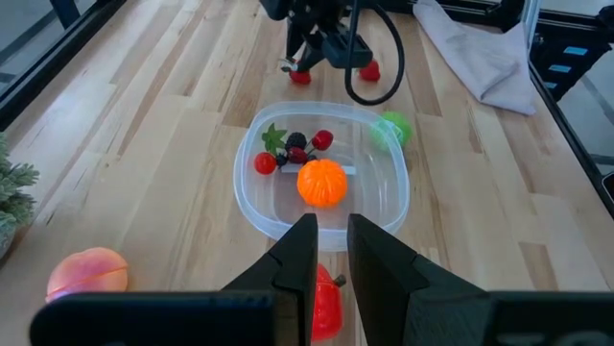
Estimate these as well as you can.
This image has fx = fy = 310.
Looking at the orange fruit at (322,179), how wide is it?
A grasp on the orange fruit at (322,179) requires a jaw opening of about 5.0 centimeters.

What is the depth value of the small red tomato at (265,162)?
The range from the camera to the small red tomato at (265,162) is 34.3 centimeters.

